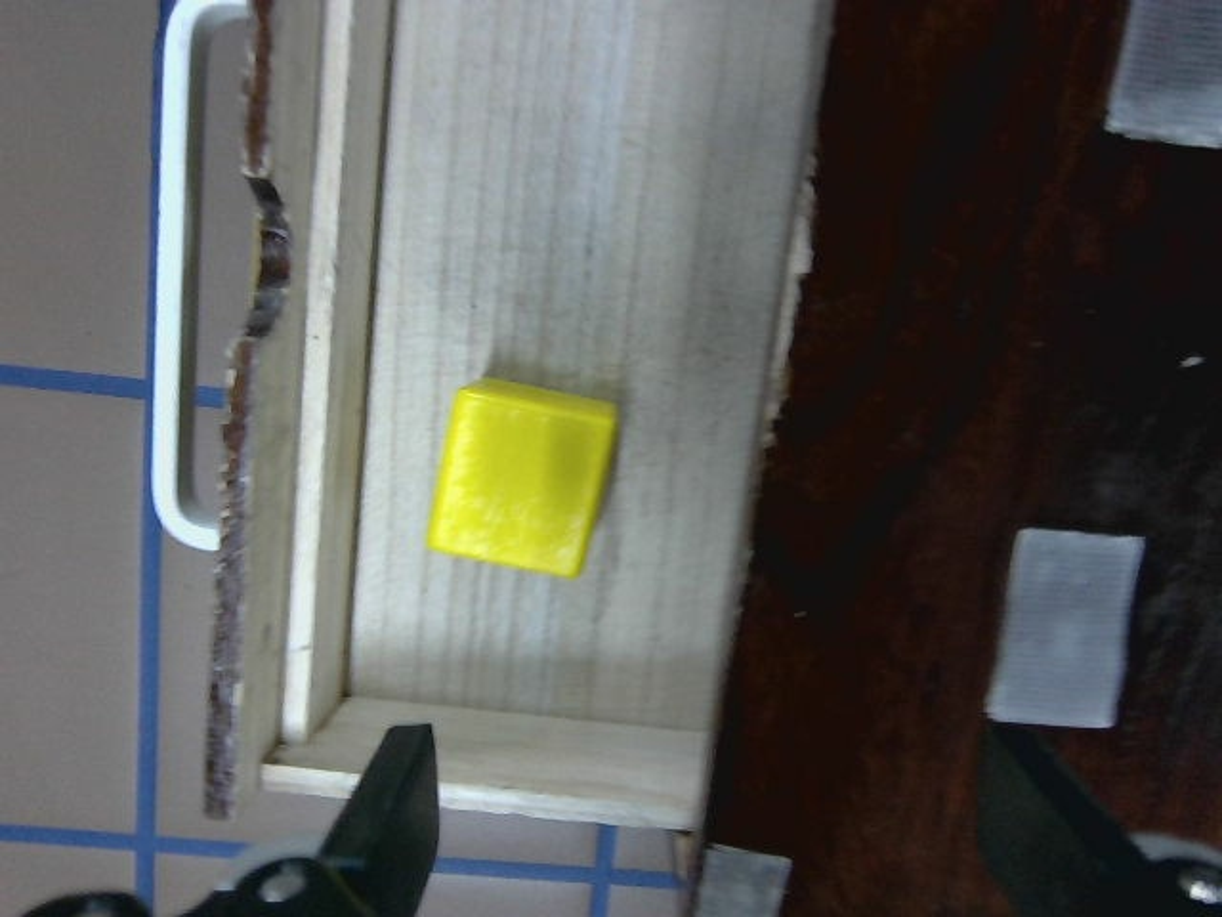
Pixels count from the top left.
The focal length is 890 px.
depth at the block at column 527, row 449	0.259 m
width across the block at column 527, row 449	0.047 m
